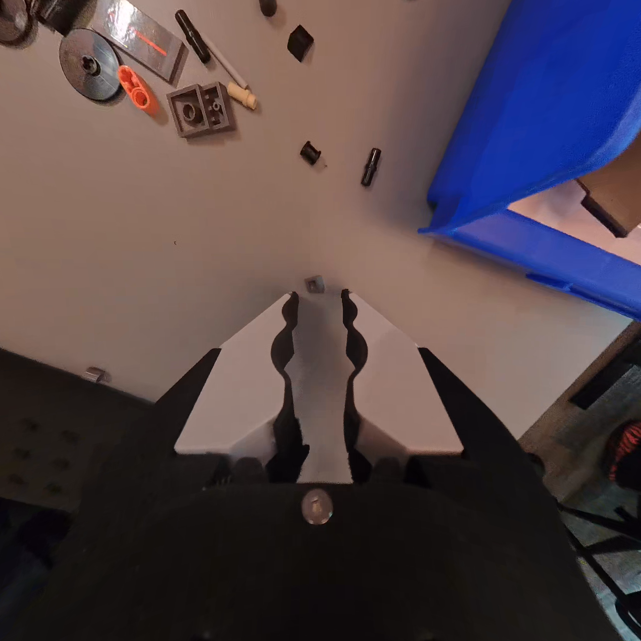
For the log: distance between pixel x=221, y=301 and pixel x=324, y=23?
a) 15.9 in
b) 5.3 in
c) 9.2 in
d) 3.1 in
b
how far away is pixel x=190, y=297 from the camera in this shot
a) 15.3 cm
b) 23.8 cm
a
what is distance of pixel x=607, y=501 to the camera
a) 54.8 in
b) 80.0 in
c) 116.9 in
a
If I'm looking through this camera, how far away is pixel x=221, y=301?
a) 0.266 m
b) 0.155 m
b
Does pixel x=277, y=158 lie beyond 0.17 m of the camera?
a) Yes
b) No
b
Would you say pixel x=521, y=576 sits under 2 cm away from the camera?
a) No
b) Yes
a
